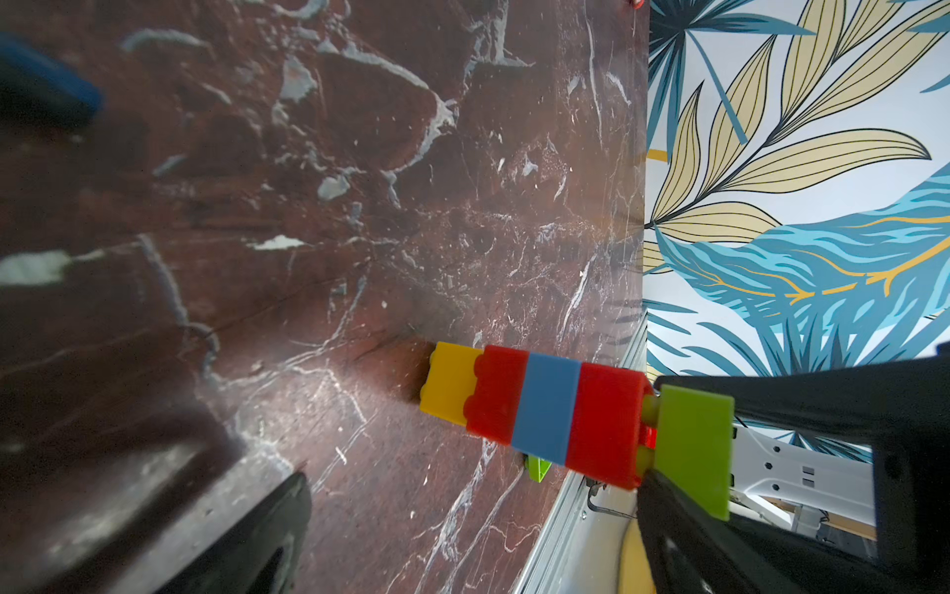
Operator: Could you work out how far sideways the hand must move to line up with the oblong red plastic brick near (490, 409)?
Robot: 6 millimeters to the right
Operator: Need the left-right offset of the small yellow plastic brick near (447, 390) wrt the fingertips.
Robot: 13 millimeters to the left
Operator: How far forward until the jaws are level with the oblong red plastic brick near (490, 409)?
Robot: Around 39 millimeters
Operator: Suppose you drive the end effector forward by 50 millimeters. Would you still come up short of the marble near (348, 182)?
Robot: Yes
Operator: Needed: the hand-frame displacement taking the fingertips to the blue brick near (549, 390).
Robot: 28 millimeters to the right, 2 millimeters up, 34 millimeters forward
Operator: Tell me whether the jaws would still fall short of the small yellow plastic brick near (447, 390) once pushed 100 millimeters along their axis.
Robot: No
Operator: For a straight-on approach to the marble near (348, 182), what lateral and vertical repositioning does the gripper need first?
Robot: 48 millimeters to the left, 67 millimeters up
